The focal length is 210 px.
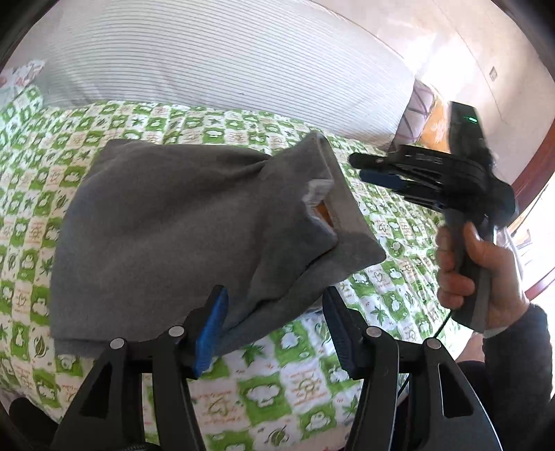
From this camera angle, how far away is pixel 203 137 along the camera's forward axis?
0.312 meters

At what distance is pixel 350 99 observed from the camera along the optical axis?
503mm

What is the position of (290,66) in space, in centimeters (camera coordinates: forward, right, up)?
(40.0, 3.7, 40.6)

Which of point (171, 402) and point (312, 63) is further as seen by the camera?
point (312, 63)

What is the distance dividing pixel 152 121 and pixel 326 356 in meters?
0.426

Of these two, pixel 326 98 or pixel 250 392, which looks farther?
pixel 326 98

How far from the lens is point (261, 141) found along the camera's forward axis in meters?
0.348

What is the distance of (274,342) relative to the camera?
0.152 meters

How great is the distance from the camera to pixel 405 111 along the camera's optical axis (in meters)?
0.564

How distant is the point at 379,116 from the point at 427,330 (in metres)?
0.638

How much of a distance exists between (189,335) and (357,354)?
0.064 m

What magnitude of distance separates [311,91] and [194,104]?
29.8cm

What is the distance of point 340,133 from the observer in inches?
23.13

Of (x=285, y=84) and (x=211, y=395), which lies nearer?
(x=211, y=395)

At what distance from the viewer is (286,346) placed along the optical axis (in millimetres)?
153

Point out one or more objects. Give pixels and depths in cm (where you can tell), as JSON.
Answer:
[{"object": "grey pants", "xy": [180, 226]}, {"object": "green-and-white checked bedspread", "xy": [277, 392], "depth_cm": 12.8}, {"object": "large white striped pillow", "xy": [215, 58], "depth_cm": 33.8}]

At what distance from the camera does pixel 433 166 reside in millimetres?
130

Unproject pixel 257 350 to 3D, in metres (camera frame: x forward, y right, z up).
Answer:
(0.144, -0.013, -0.088)
